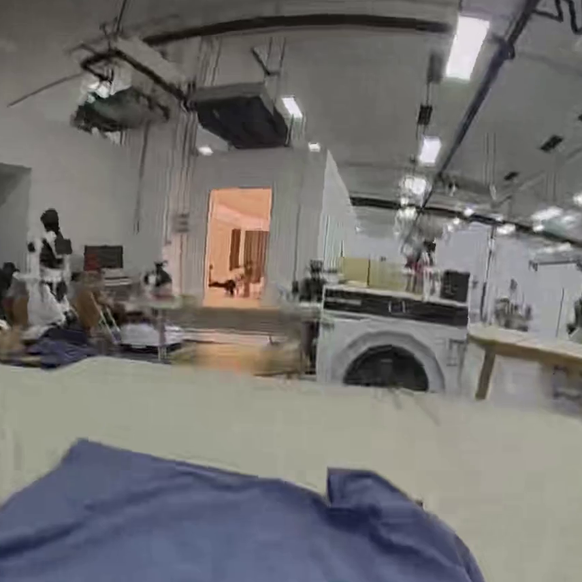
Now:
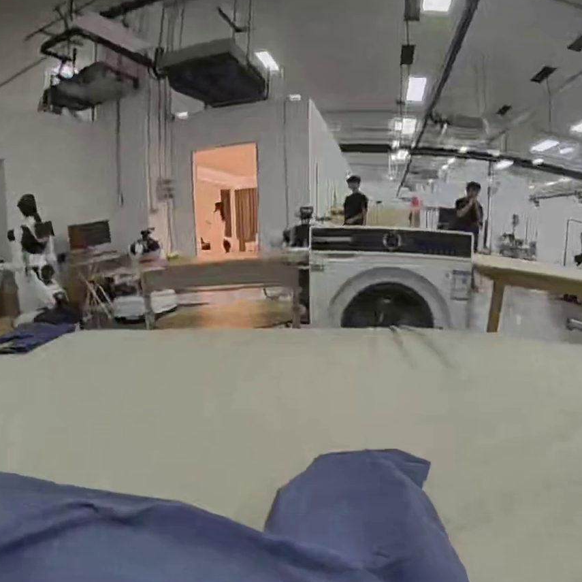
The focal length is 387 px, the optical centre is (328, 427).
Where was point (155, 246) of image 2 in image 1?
[167, 279]
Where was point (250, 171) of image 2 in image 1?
[263, 214]
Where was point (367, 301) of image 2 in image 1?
[369, 361]
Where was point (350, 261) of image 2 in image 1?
[358, 322]
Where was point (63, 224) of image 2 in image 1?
[80, 243]
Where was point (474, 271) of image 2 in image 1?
[469, 341]
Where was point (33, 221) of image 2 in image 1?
[53, 236]
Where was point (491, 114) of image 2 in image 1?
[499, 180]
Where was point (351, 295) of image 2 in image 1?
[355, 353]
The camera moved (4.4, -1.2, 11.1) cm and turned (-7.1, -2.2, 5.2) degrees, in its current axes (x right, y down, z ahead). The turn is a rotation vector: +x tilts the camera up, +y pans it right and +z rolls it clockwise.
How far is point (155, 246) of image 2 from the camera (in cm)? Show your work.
In image 1: (167, 279)
Lens distortion: too large to triangulate
Estimated depth: about 345.6 cm
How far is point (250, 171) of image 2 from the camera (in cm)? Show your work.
In image 1: (263, 214)
Lens distortion: too large to triangulate
Estimated depth: about 533.4 cm
